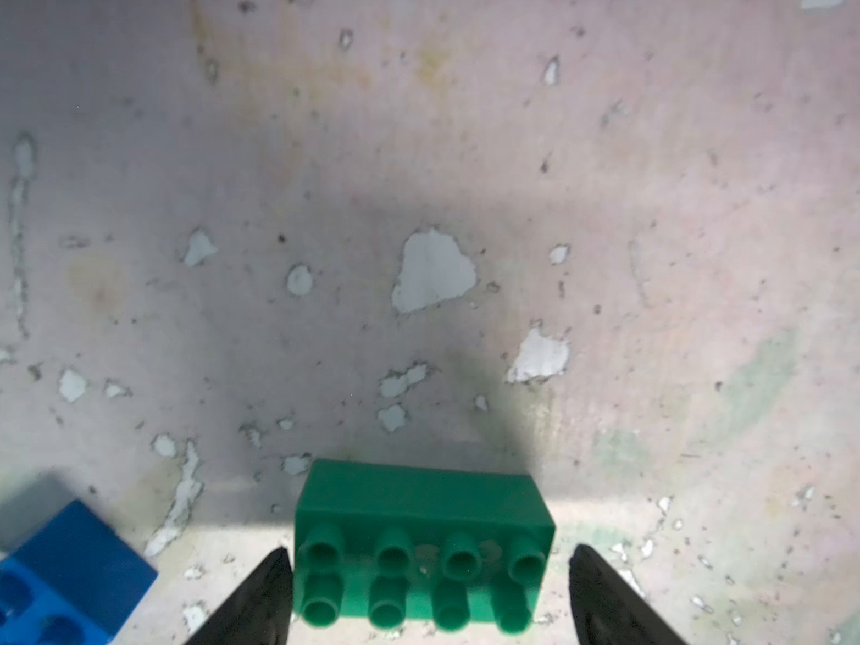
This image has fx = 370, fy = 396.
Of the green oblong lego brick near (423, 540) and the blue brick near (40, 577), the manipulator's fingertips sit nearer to the green oblong lego brick.
